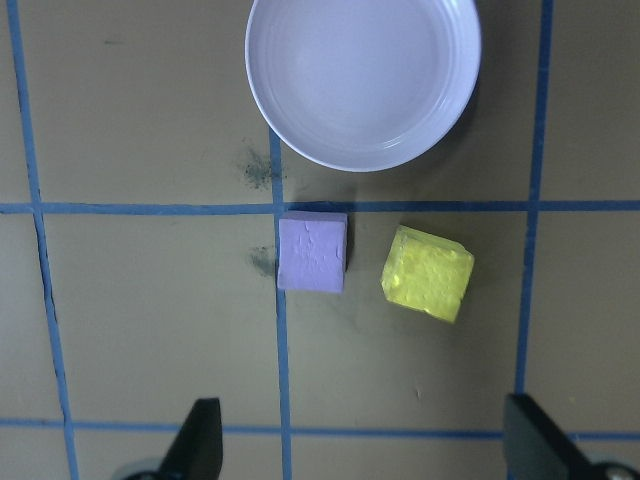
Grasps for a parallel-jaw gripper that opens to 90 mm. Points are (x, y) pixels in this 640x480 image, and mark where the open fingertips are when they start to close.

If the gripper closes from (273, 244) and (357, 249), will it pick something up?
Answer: Yes

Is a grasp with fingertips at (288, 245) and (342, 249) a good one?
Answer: No

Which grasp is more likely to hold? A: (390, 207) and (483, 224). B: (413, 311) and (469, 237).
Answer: B

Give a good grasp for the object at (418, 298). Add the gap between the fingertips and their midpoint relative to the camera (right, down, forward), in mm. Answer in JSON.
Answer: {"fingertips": [[411, 312], [437, 226]], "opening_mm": 84, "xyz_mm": [90, 30, 423]}

